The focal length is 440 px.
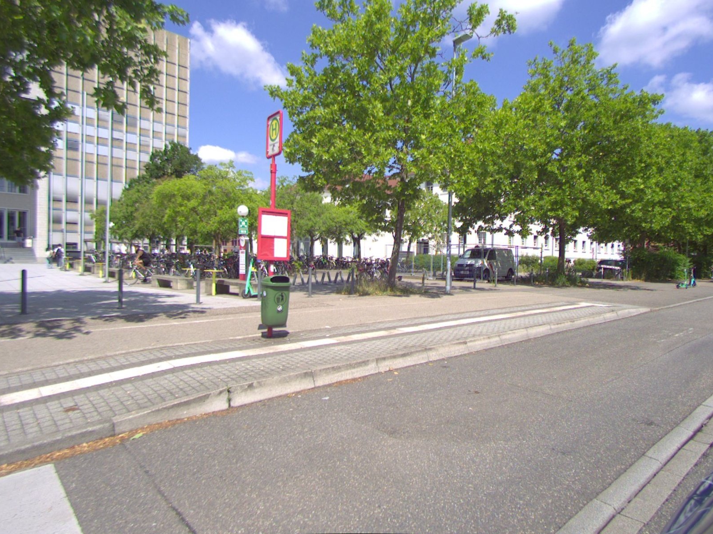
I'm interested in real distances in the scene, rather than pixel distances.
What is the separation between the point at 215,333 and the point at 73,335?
193 centimetres

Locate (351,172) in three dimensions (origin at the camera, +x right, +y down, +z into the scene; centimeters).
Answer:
(-15, -259, 1262)

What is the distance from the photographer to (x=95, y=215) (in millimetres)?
36776

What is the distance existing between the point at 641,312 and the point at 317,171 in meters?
10.7

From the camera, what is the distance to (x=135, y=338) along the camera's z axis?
6179 millimetres

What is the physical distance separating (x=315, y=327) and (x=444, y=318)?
285cm

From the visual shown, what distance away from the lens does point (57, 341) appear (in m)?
5.97

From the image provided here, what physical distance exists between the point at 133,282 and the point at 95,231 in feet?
56.0

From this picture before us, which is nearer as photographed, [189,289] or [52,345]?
[52,345]

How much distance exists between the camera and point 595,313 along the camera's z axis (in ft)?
35.3

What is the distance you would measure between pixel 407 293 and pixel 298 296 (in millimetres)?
3582

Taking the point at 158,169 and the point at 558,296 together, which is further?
the point at 158,169

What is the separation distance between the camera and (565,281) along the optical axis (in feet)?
74.0

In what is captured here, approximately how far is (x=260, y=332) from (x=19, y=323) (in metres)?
3.80

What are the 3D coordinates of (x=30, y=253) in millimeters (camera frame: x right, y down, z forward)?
(-27630, -1084, 37708)

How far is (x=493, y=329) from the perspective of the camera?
26.1 feet

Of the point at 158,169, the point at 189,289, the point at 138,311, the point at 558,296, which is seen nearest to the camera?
the point at 138,311

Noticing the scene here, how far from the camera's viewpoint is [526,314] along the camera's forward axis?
397 inches

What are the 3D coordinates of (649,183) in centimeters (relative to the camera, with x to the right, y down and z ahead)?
(1406, -385, 2101)

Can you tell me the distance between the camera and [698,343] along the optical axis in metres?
8.20

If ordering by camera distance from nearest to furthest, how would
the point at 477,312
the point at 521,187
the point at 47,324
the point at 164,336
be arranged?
the point at 164,336, the point at 47,324, the point at 477,312, the point at 521,187

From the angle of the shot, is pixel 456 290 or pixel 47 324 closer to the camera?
pixel 47 324

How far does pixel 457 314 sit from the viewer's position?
9618 millimetres
